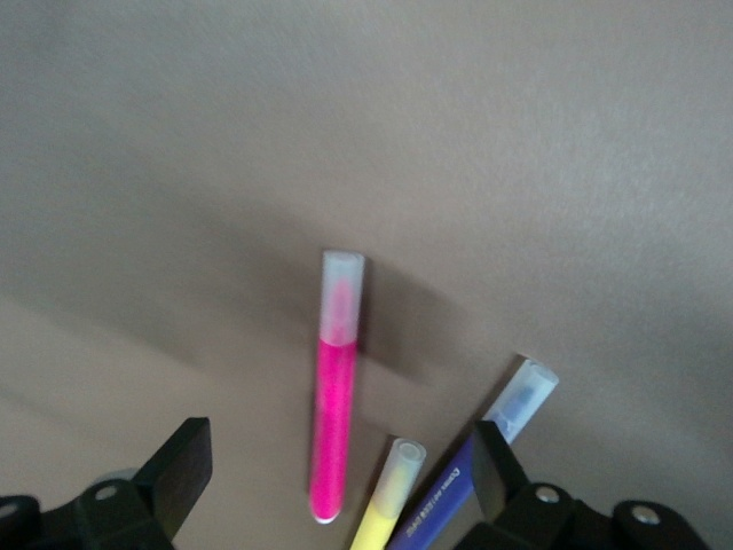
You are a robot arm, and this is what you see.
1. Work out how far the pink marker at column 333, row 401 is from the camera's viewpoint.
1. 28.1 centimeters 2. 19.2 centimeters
2
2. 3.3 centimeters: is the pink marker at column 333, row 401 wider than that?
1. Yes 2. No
2
